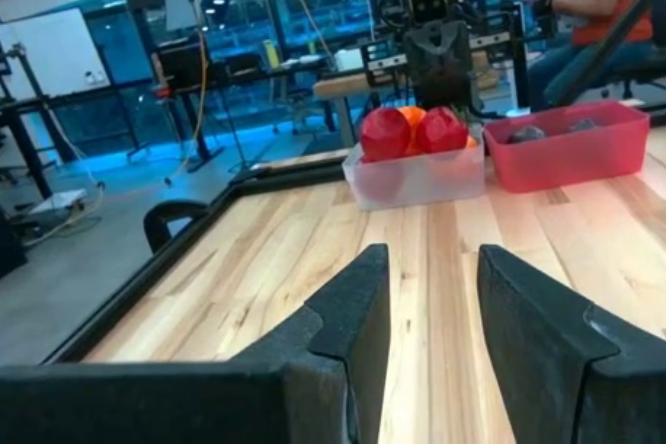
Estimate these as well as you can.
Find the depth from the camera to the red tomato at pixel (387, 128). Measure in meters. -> It's roughly 0.580 m from the lens.
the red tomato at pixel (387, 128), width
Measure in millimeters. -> About 62 mm, judging by the image.
